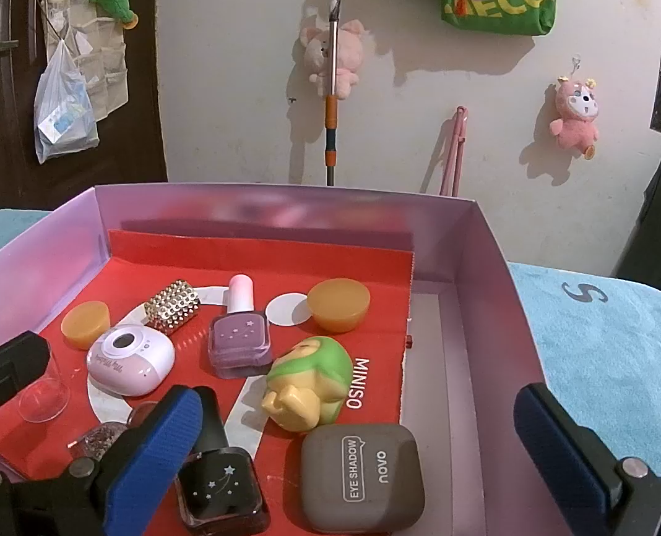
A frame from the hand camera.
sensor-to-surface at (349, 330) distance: 8.9 inches
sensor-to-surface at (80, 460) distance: 2.5 inches
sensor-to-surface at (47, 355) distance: 4.6 inches
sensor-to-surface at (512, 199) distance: 45.3 inches
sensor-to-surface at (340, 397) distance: 6.1 inches
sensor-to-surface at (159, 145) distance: 51.3 inches
